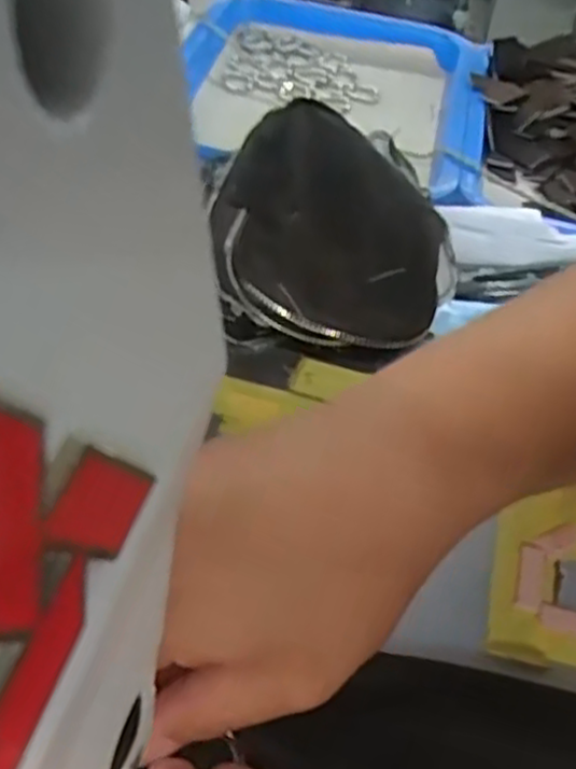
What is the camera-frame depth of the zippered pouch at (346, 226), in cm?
39.8
